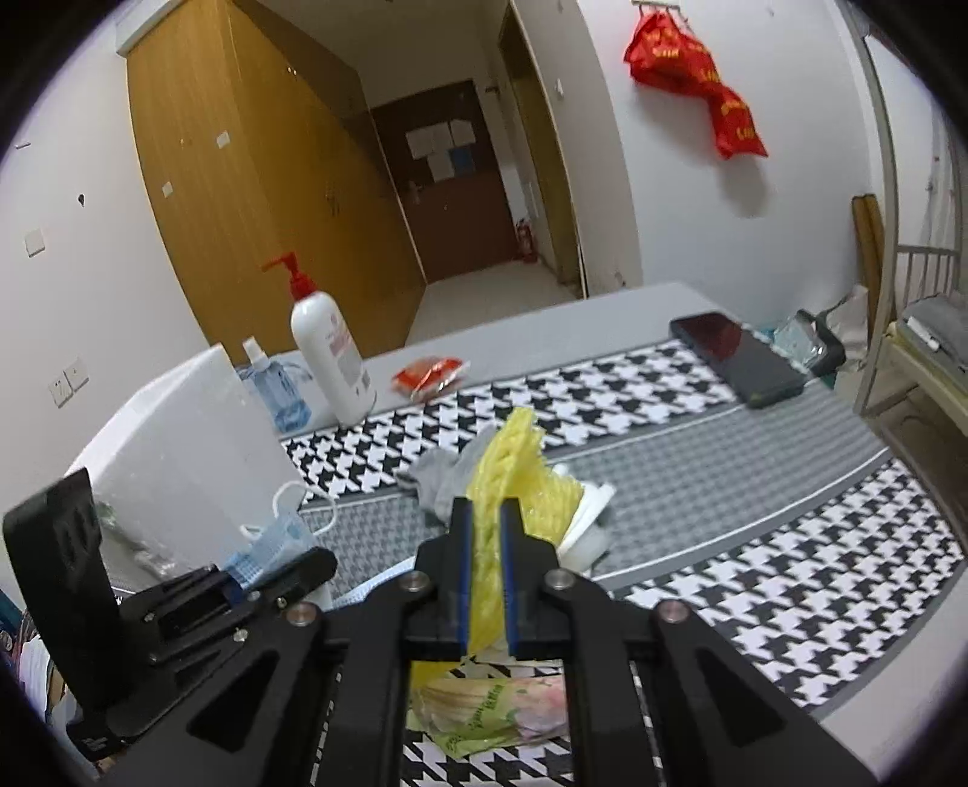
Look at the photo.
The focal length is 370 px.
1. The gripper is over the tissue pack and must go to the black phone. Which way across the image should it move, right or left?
Right
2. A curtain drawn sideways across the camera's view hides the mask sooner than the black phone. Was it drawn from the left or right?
Left
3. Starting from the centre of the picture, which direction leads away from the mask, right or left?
Right
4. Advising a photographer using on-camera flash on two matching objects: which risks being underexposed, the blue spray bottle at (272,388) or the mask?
The blue spray bottle
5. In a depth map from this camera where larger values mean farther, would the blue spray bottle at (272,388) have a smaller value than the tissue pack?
No
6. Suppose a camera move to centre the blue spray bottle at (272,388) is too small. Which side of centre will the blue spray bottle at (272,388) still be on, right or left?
Left
